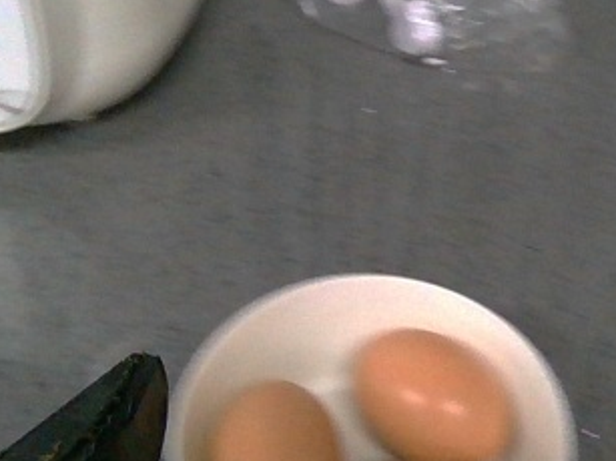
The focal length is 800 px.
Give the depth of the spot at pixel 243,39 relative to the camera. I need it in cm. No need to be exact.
50
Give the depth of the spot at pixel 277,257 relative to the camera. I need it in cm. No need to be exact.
36
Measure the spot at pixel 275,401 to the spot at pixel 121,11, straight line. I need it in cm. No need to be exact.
22
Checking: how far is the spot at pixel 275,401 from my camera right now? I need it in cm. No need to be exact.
25
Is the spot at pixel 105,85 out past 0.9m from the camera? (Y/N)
N
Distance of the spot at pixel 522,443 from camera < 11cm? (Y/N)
N
